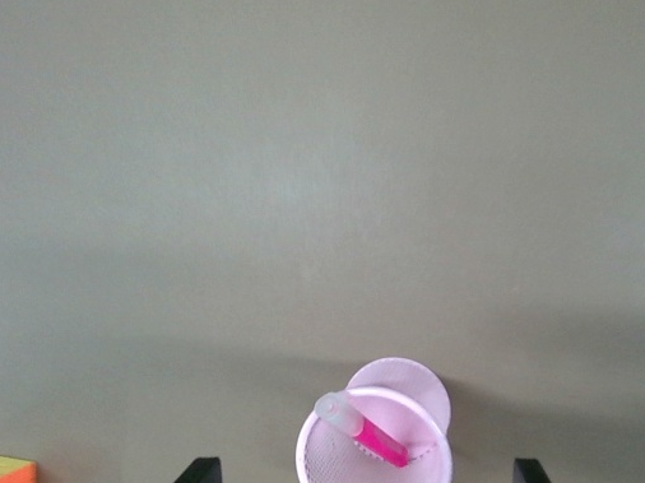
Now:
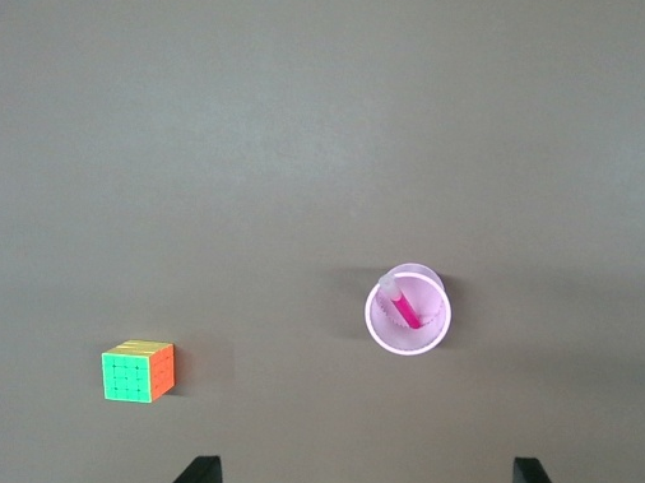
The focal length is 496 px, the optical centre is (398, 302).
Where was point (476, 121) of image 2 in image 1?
[505, 131]
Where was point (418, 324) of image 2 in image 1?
[404, 459]
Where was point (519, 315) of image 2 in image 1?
[575, 452]
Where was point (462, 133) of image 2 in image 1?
[482, 149]
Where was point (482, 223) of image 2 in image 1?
[514, 296]
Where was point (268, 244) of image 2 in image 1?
[177, 316]
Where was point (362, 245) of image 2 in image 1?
[319, 324]
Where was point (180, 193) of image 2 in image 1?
[57, 236]
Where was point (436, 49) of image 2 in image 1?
[443, 18]
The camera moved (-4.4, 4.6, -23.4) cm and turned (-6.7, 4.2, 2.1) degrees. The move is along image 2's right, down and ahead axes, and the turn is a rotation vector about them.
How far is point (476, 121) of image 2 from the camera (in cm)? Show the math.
Match in image 1: (505, 131)
Lens distortion: small
Corrected for the turn = (505, 131) rotated by (6.7, -4.2, -2.1) degrees = (464, 62)
Parallax in y = 62 − 121 = -59 px
Pixels from centre = 62 − 302 = -240 px
Depth = (focal length × move down − pixels from centre × move ahead) / parallax = (496 × 4.6 − (-240) × (-23.4)) / (-59) = (2281.6 − 5616) / (-59) = -3334.4 / (-59) = 56.5 cm
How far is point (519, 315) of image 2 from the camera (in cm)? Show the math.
Match in image 1: (575, 452)
Lens distortion: small
Corrected for the turn = (575, 452) rotated by (6.7, -4.2, -2.1) degrees = (535, 382)
Parallax in y = 382 − 315 = 67 px
Pixels from centre = 382 − 302 = 80 px
Depth = (focal length × move down − pixels from centre × move ahead) / parallax = (496 × 4.6 − 80 × (-23.4)) / 67 = (2281.6 − (-1872)) / 67 = 4153.6 / 67 = 62.0 cm
